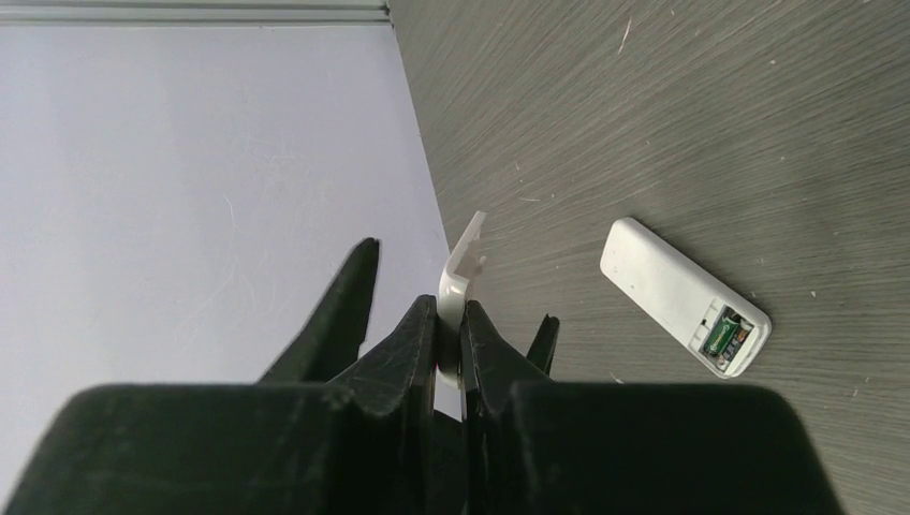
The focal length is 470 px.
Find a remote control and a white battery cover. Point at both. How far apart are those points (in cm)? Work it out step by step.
Remote control: pixel (671, 288), depth ≈ 32.9 cm
White battery cover: pixel (465, 258), depth ≈ 13.5 cm
Offset across the image ≈ 15.1 cm
Depth offset = 32.9 - 13.5 = 19.4 cm
Straight-line distance = √(offset across the image² + depth offset²) = √(15.1² + 19.4²) = 24.6 cm
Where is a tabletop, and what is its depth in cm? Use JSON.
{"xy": [698, 118], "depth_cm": 30.2}
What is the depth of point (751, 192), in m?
0.280
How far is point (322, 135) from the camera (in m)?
0.757
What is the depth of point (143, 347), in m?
0.627
